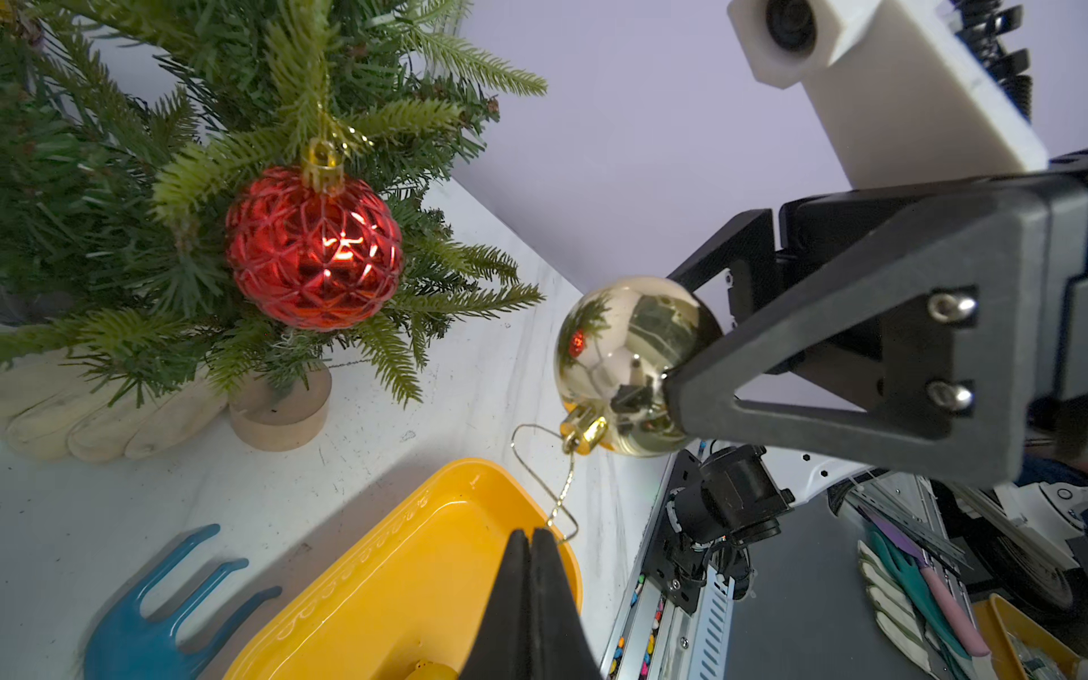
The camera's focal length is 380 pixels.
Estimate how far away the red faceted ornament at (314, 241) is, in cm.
11.8
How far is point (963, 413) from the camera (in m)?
0.093
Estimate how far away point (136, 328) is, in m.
0.138
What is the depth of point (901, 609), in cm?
56.3
